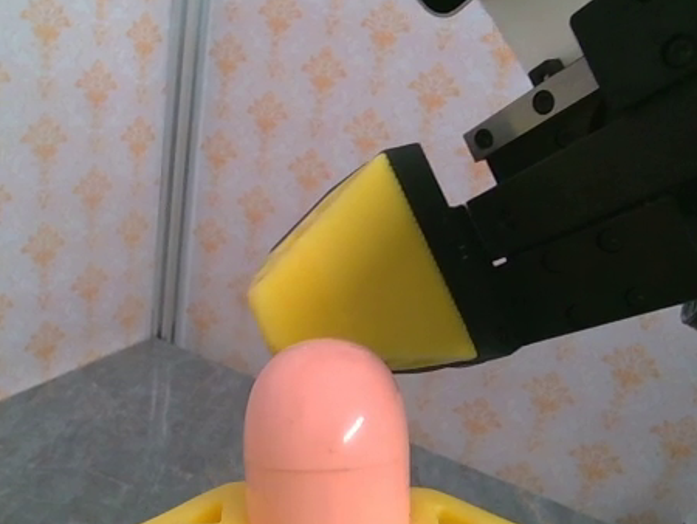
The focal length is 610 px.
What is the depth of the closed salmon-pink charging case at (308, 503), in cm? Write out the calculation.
True size ≈ 2.0 cm
Opposite edges: (247, 503), (409, 503)
Size in pixels = 409 − 247 = 162 px
Distance from the camera = focal length × true size / size in pixels = 610 × 2.0 / 162 = 7.5 cm
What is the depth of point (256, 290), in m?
0.122
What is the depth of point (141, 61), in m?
0.763
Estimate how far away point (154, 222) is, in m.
0.872
